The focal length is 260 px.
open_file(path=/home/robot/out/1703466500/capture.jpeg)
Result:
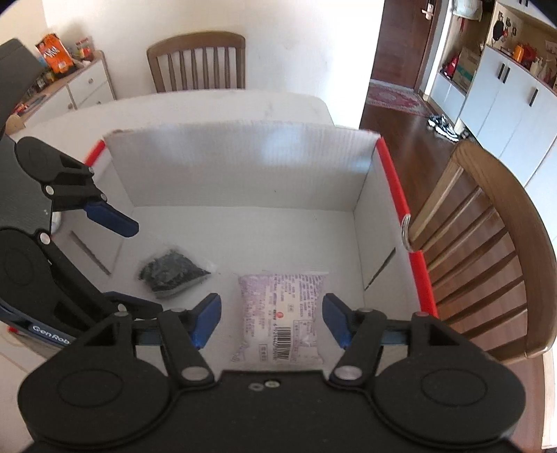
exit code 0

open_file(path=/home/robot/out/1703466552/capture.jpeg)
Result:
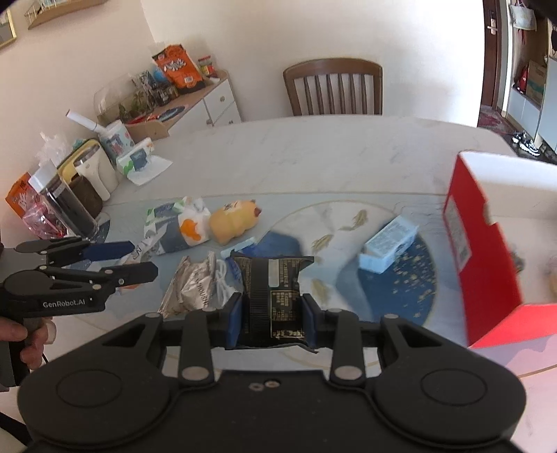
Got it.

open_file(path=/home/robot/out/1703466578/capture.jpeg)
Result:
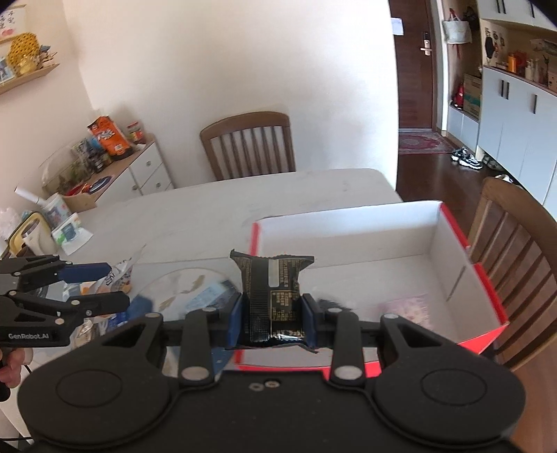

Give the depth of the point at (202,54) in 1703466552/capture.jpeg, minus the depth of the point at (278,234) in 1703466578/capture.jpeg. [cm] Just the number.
66.5

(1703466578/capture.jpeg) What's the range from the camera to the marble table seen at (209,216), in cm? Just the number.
60.2

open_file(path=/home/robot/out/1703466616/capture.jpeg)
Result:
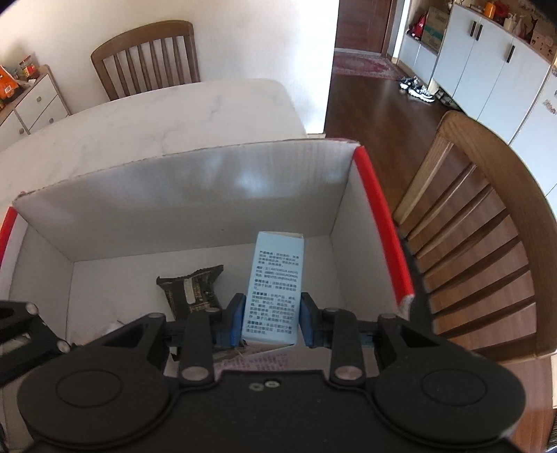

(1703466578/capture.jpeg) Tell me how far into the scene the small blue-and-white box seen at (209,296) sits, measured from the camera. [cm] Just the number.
38.3

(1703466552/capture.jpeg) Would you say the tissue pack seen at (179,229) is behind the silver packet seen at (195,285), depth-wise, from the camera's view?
Yes

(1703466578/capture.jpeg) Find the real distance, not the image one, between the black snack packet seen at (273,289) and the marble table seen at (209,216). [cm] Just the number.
49.9

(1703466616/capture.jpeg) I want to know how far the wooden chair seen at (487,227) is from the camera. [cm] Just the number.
36.0

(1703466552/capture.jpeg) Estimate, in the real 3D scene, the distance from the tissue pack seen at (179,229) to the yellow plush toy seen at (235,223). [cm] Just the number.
8.9

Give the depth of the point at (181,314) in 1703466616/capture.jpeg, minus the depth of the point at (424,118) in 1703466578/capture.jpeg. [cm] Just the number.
-230.0

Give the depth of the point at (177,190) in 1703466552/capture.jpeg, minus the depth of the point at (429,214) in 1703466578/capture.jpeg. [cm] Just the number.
18.8

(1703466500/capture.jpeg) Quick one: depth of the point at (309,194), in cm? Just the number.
27.9

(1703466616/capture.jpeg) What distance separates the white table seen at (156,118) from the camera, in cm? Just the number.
34.2

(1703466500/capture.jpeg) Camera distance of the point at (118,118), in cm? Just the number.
44.1

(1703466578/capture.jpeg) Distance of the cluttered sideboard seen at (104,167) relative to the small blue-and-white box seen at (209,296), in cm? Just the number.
115.9

